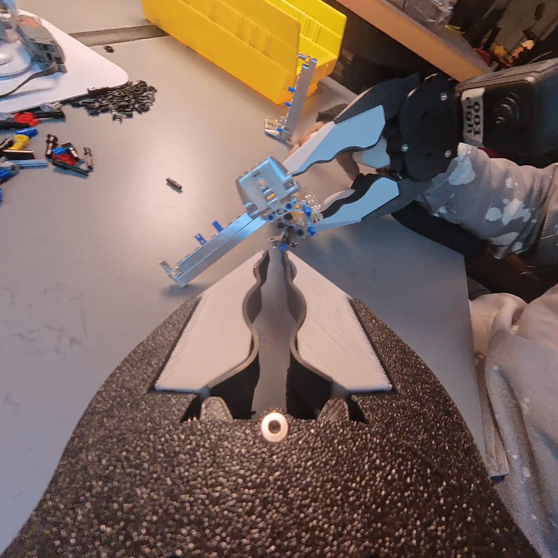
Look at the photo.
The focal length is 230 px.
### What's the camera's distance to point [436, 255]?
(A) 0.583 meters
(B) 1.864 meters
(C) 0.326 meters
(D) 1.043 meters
(C)

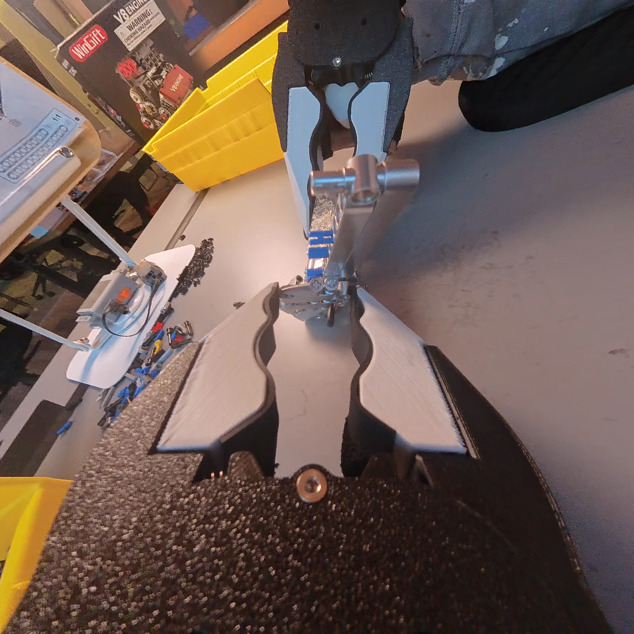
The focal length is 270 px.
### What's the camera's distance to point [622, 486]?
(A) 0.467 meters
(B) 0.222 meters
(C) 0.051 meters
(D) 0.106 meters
(D)

